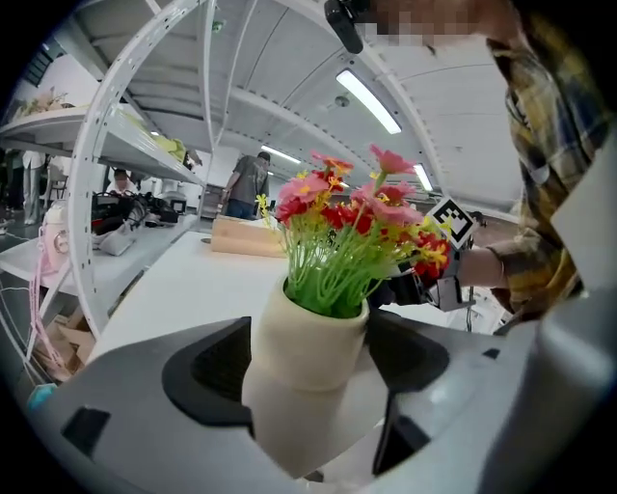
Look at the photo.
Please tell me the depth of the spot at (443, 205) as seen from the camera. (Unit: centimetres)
17.0 centimetres
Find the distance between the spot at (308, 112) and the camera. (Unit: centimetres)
222.3 centimetres
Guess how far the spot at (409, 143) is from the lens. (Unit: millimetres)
2173 millimetres
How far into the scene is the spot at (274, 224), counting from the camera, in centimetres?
47.6 centimetres
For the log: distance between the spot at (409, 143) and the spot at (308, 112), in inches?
80.3 inches
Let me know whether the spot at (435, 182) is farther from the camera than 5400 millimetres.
Nope
